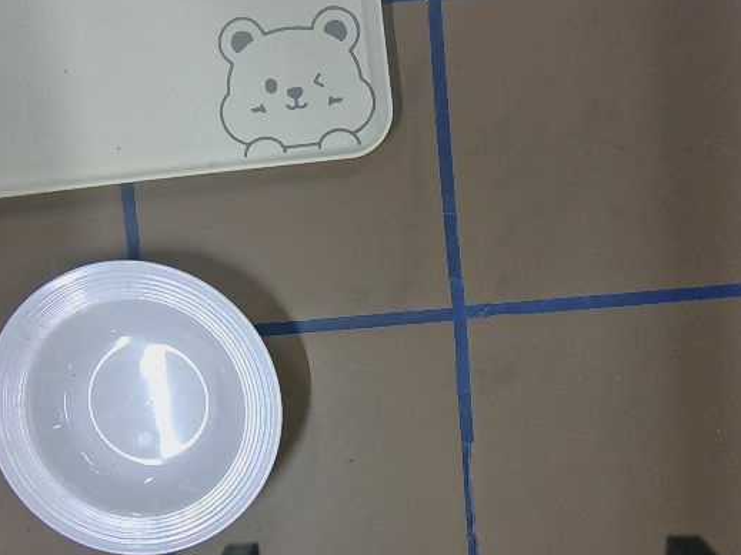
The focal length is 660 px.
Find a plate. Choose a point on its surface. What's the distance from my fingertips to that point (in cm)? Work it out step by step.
Where the fingertips would meet: at (458, 554), depth ≈ 16.0 cm
Plate: at (132, 390), depth ≈ 51.8 cm
Forward = object depth - fingertip depth = 51.8 - 16.0 = 35.8 cm
Right of the fingertips ≈ -22.8 cm
Down from the fingertips ≈ 0.1 cm
Distance = √(forward² + right² + down²) = √(35.8² + (-22.8)² + 0.1²) = 42.4 cm
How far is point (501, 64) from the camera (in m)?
0.49
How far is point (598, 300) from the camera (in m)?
0.51
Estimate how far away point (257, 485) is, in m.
0.51
